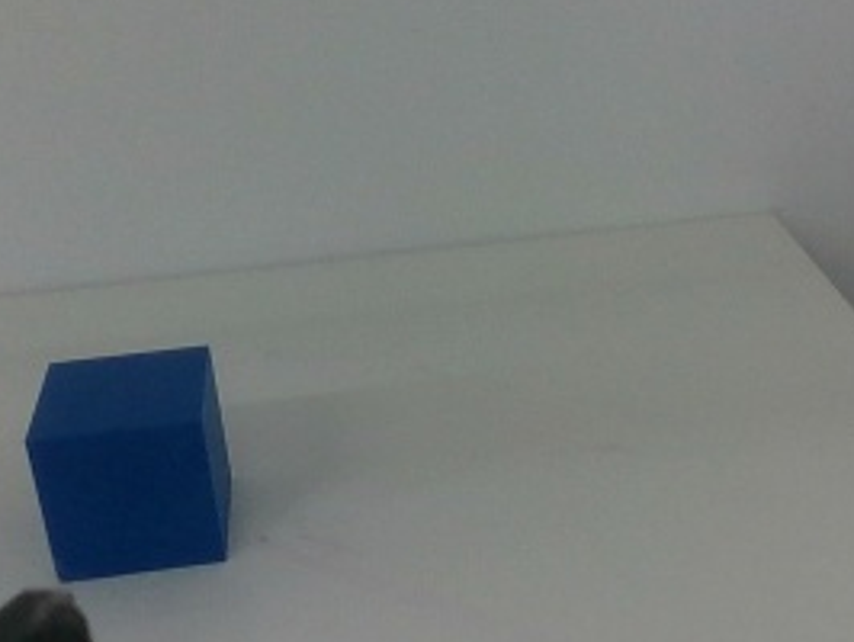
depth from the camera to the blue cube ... 16.9 inches
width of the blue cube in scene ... 2.2 inches
